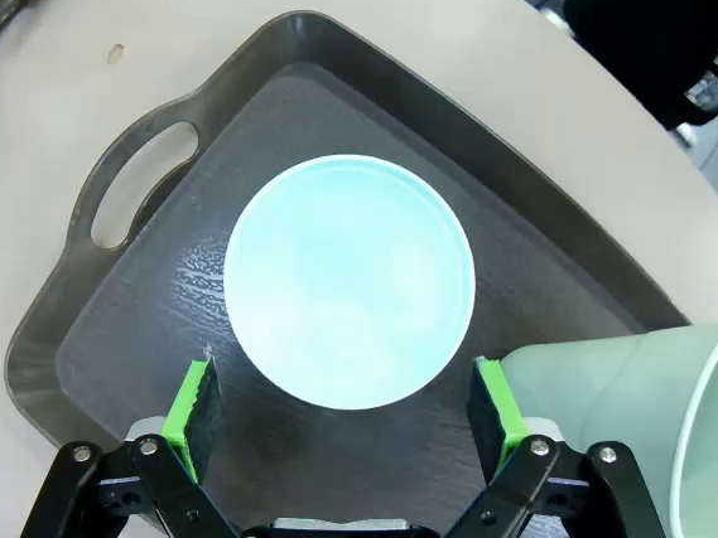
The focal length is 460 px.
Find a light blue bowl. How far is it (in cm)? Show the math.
Position in the image: (351, 285)
Endpoints: (348, 155), (348, 408)
Span in pixels = 408 - 155 = 253 px
Real span ~ 11.1 cm
Distance from the camera = focal length * real span / span in pixels = 460 * 11.1 / 253 = 20.2 cm
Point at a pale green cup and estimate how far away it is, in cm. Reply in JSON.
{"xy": [654, 392], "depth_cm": 11.9}
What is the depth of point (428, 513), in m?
0.234
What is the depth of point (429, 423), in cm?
24.3
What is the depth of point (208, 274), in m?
0.240
